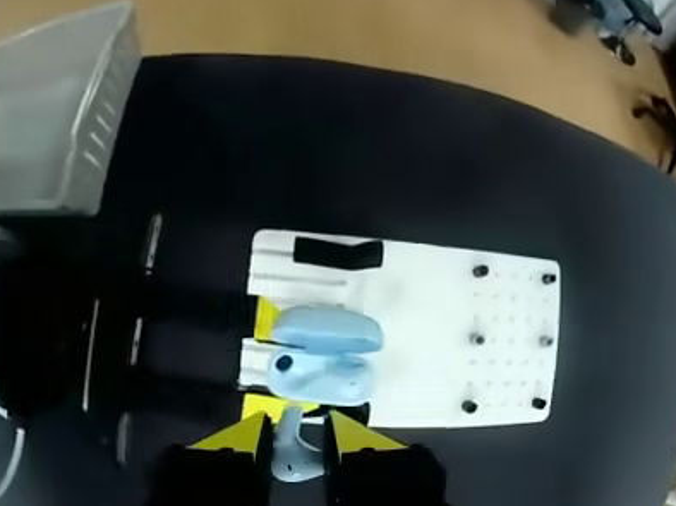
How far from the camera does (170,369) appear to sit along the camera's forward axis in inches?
10.86

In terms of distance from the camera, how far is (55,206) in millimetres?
224

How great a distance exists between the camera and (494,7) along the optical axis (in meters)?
1.357

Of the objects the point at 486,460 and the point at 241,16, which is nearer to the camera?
the point at 486,460

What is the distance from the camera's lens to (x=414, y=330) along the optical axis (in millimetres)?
296

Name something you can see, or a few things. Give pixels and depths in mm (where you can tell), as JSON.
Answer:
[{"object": "small pale earbud", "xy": [289, 453]}, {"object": "open case", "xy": [323, 354], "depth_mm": 153}]

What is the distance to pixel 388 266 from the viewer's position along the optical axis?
0.304 metres

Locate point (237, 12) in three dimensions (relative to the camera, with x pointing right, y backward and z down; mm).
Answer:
(-394, -1240, -1021)

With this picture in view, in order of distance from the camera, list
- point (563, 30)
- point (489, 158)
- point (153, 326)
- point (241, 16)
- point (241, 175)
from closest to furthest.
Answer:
1. point (153, 326)
2. point (241, 175)
3. point (489, 158)
4. point (241, 16)
5. point (563, 30)

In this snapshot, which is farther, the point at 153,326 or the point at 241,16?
the point at 241,16

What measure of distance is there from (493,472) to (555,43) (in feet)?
6.259

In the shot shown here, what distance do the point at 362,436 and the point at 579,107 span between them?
1776 millimetres

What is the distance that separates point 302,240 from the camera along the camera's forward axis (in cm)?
28.0

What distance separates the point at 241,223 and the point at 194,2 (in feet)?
5.055

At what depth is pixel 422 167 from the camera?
33.0 centimetres

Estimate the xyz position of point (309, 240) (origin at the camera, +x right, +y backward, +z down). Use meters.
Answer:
(-0.022, -0.281, -0.009)

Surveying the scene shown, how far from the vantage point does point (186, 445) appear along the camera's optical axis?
0.858 ft

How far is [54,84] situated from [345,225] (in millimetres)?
425
